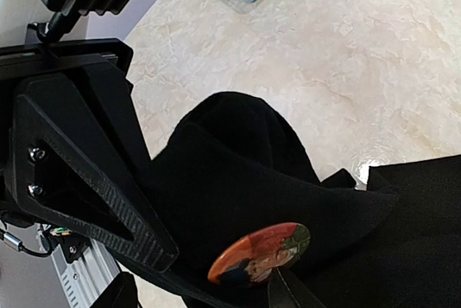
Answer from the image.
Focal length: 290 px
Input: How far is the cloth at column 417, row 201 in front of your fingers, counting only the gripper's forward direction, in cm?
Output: About 10.1 cm.
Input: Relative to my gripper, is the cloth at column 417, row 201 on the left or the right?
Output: Hmm, right.
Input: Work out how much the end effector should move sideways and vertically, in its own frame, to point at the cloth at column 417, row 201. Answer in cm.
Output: Move the gripper 20.2 cm to the right and 6.0 cm down.
